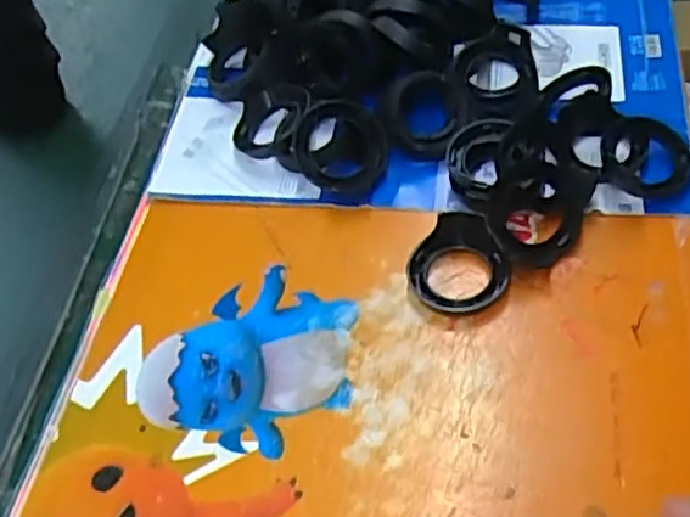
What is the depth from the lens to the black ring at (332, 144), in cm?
53.2
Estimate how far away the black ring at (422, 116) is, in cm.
53.6
